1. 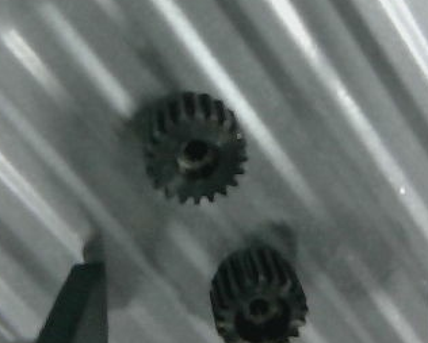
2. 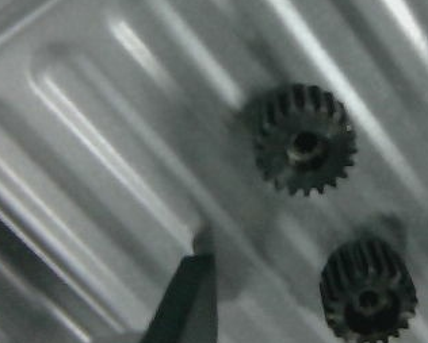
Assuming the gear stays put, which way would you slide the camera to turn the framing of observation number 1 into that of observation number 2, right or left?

Left.

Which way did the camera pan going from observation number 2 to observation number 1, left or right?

Right.

